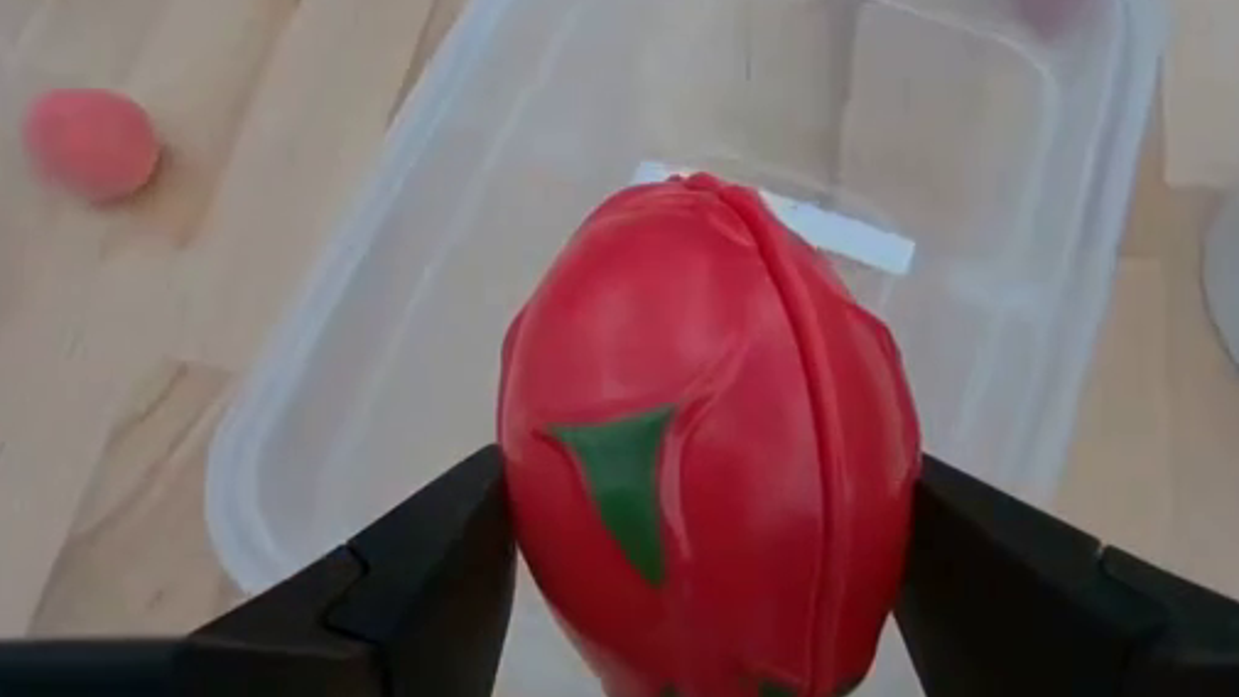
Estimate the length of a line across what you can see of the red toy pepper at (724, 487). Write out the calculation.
Actual span ≈ 5.3 cm
Endpoints: (531, 303), (877, 633)
Span in the image = √((877 - 531)² + (633 - 303)²) = 478 px
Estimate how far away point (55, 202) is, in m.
0.242
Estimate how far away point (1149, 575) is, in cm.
7.0
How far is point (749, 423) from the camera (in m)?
0.079
